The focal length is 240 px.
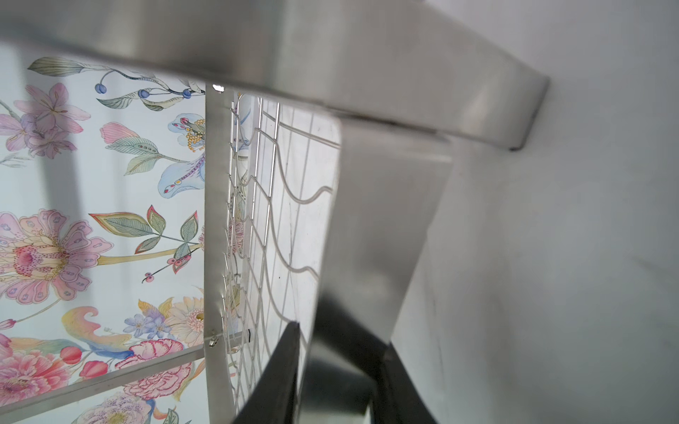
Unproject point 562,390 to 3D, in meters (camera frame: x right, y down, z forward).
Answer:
(0.066, 0.051, 0.068)

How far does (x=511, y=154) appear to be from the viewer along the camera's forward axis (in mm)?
74

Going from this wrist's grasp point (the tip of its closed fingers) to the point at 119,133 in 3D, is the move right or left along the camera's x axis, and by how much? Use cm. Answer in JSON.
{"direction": "left", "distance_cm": 32.0}

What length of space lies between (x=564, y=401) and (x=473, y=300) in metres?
0.031

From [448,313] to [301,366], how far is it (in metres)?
0.064

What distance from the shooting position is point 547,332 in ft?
0.229

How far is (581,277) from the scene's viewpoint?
0.205ft

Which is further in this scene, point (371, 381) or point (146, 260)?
point (146, 260)

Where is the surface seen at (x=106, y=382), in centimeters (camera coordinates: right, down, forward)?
(-44.1, 33.7, 46.7)

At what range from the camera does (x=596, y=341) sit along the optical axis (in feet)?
0.201

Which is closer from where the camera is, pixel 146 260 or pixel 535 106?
pixel 535 106

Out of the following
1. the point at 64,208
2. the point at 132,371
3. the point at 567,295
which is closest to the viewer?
the point at 567,295

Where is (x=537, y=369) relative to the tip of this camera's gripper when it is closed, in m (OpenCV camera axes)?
(0.064, -0.002, -0.022)

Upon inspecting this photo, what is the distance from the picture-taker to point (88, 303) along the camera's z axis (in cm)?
41.2

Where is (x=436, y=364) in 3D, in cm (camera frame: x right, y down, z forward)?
(4.6, 6.6, 10.2)

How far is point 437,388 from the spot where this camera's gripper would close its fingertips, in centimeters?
5.5

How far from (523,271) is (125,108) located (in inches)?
19.08

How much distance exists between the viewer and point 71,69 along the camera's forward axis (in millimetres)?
314

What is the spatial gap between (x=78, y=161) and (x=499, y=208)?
1.665 feet

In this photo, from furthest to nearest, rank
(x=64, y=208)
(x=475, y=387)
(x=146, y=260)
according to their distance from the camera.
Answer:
1. (x=146, y=260)
2. (x=64, y=208)
3. (x=475, y=387)

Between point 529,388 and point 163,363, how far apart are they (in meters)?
0.667

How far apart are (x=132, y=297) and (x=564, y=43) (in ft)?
2.008

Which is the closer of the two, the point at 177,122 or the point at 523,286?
the point at 523,286

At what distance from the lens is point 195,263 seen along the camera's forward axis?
478 millimetres

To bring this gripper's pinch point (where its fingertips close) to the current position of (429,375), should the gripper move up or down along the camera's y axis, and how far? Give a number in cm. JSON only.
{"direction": "down", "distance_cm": 2.2}

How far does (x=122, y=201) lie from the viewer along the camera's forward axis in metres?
0.391

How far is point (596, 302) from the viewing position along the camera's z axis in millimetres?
61
